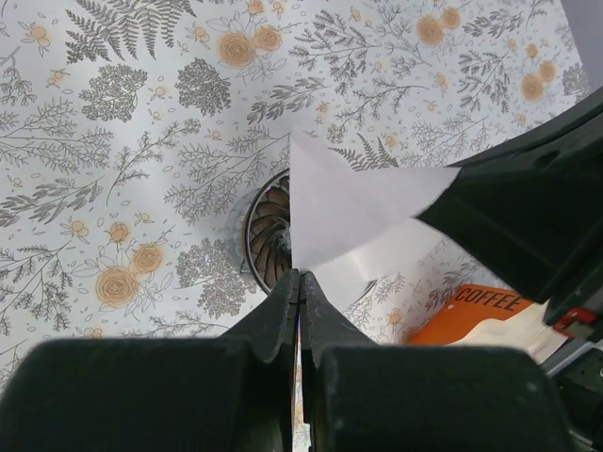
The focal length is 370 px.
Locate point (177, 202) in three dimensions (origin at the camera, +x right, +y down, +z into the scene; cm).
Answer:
(-13.4, -2.9, 39.3)

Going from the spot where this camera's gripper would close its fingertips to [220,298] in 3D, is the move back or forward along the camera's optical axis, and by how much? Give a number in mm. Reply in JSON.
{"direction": "forward", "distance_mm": 255}

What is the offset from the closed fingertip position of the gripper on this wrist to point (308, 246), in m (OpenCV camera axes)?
(0.004, -0.012, 0.012)

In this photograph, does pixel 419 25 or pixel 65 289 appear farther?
pixel 419 25

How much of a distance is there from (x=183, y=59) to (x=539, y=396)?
1.455 ft

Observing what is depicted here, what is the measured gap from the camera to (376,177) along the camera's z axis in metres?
0.171

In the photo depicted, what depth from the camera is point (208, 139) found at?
1.324 ft

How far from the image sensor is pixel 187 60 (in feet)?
1.307

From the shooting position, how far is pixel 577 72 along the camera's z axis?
560 millimetres

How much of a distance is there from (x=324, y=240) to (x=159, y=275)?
0.278m

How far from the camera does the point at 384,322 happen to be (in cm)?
46.1

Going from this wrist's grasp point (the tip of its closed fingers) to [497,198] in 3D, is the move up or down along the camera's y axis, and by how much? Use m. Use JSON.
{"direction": "up", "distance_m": 0.032}

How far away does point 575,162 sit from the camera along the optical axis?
0.113 meters

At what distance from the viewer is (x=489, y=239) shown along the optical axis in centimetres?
16.4

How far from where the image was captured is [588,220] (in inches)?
5.03

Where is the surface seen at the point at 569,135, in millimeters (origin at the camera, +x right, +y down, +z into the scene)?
(90, -32, 123)

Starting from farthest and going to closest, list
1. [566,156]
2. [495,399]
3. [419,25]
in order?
1. [419,25]
2. [566,156]
3. [495,399]

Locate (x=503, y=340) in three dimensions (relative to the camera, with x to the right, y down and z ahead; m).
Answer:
(0.210, 0.116, 0.382)

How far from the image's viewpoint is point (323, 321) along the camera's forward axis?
0.292 feet

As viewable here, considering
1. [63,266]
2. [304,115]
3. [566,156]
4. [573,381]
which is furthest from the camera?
[573,381]

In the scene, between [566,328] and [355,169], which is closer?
[566,328]

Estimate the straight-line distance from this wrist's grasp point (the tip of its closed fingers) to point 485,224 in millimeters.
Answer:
85

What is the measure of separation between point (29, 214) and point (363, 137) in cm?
37.0

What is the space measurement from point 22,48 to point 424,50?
1.501 ft

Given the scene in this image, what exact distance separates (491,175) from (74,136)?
0.384 m

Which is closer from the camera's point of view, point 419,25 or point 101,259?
point 101,259

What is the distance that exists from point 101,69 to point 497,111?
0.504 metres
